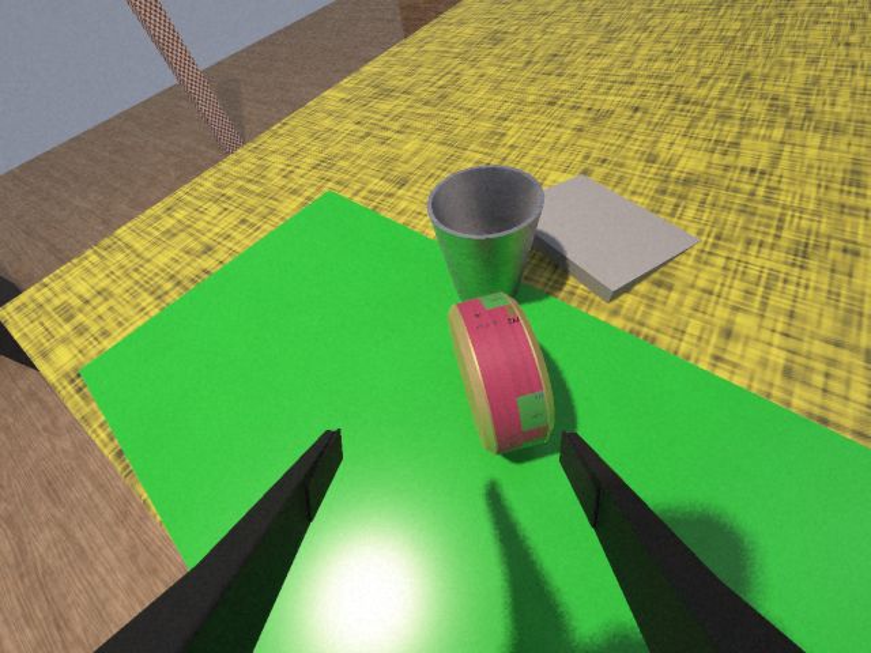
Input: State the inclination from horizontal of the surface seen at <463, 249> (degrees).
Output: 82°
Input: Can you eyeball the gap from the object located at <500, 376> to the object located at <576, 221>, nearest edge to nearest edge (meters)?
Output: 0.09m
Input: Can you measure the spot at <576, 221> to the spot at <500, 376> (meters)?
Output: 0.21m
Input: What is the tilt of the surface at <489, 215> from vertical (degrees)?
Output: 8°
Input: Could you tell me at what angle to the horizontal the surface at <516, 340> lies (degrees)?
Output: 11°
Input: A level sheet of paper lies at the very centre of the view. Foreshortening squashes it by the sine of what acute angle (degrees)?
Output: 55°
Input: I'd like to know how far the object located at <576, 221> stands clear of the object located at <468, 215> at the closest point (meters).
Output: 0.03m
